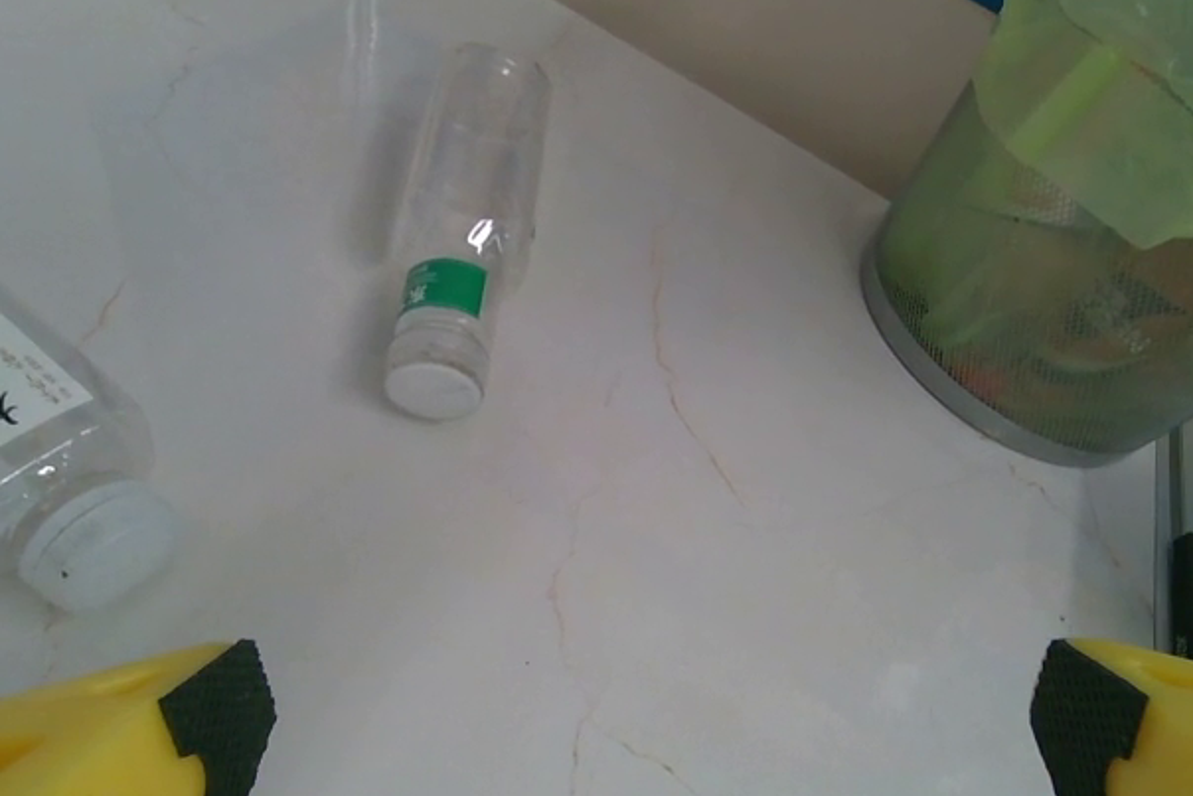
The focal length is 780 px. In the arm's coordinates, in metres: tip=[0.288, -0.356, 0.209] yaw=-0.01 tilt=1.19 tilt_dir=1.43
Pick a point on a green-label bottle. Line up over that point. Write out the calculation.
Green-label bottle: pixel (459, 216)
Going straight down, the gripper lands: below the picture
Error right in the picture ≈ -0.041 m
Error up in the picture ≈ 0.243 m
Picture right, in the arm's axes = (cos(yaw), sin(yaw)) = (cos(-0.01), sin(-0.01)) = (1.000, -0.010)
Picture up, in the arm's axes = (-sin(yaw), cos(yaw)) = (0.010, 1.000)
Move = error right × picture right + error up × picture up = -0.041 × (1.000, -0.010) + 0.243 × (0.010, 1.000) = (-0.039, 0.243) m
Goal = tip + move = (0.288, -0.356) + (-0.039, 0.243) = (0.249, -0.113) m
Distance to move = √((-0.039)² + 0.243²) = 0.246 m
Lined up already (within 0.02 m)? 0.246 ≥ 0.02, so no
